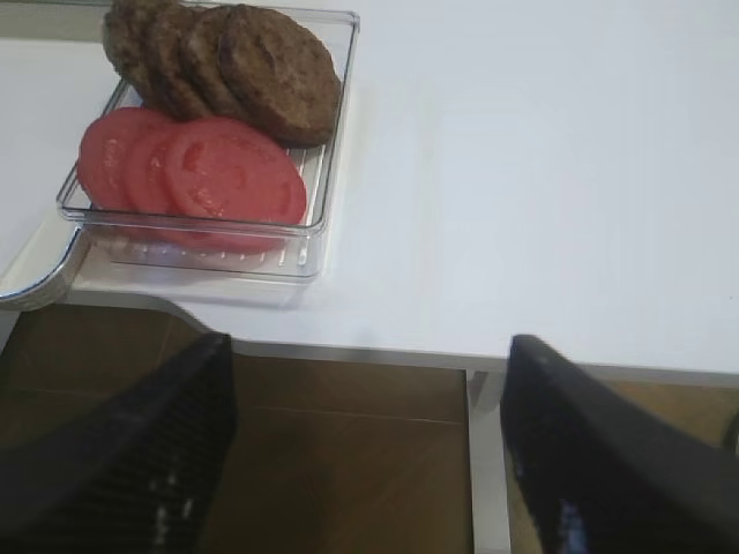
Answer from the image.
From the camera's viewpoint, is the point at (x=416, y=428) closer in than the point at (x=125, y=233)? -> no
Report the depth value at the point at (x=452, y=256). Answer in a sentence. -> The photo places the point at (x=452, y=256) at a depth of 326 mm.
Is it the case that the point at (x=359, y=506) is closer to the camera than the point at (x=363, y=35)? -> no
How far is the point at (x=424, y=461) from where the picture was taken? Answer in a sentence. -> The point at (x=424, y=461) appears at a camera distance of 1032 mm.
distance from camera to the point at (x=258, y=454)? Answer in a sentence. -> The distance from the camera to the point at (x=258, y=454) comes out to 1030 mm.
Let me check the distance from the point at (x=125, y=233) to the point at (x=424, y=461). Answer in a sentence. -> distance from the point at (x=125, y=233) to the point at (x=424, y=461) is roughly 862 mm
